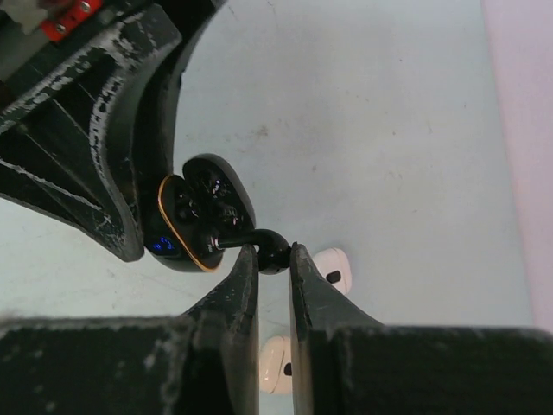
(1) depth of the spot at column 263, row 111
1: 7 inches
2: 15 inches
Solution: 2
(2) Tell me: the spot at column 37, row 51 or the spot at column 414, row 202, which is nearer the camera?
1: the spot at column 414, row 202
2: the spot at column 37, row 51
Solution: 2
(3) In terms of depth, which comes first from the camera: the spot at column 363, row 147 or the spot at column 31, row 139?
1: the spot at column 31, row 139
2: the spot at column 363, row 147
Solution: 1
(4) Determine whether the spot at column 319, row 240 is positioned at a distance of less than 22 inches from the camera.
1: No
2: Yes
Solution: 2
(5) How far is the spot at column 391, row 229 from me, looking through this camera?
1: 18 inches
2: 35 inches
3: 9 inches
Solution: 1
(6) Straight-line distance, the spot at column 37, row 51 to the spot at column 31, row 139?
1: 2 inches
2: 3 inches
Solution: 1
